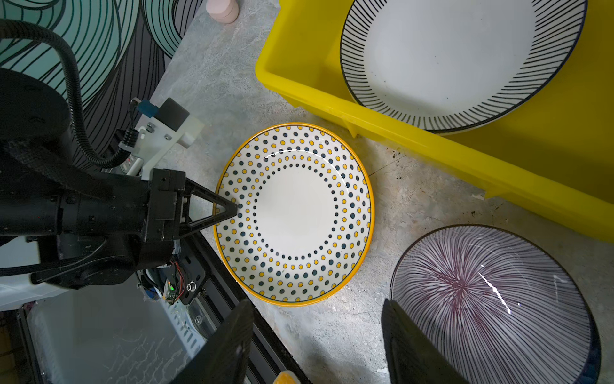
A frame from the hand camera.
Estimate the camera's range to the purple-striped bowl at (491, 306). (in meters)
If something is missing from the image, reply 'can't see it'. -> 0.178 m
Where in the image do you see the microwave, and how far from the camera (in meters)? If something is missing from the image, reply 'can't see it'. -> can't see it
